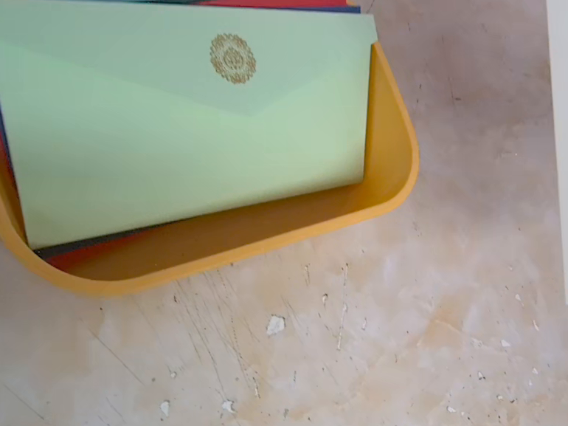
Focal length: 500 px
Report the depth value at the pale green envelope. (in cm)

Approx. 25.9 centimetres.

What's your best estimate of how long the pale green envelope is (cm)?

Approx. 21.7 centimetres.

